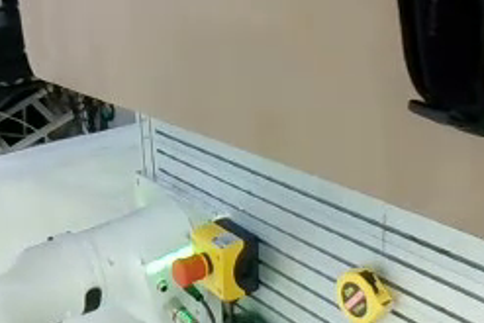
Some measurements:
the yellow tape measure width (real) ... 60 millimeters
